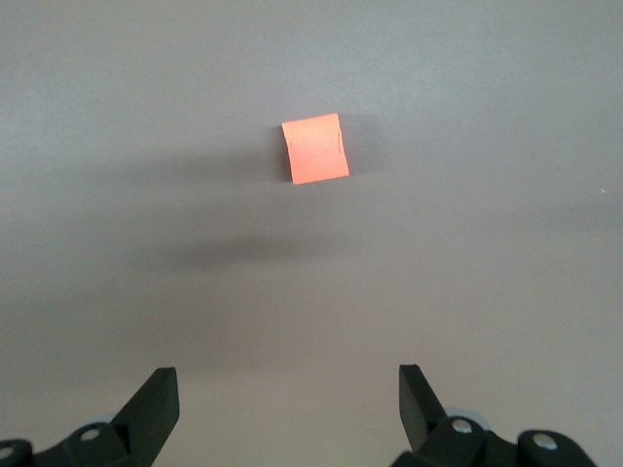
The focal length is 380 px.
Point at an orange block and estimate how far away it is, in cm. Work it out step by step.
Position in the image: (316, 153)
Endpoints: (309, 117), (321, 179)
Span in the image = sqrt((321 - 309)^2 + (179 - 117)^2) = 63 px
Real span ≈ 6.6 cm
Depth = focal length * real span / span in the image = 380 * 6.6 / 63 = 39.8 cm
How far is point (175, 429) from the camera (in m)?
0.545
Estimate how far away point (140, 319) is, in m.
0.500
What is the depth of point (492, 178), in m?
0.446
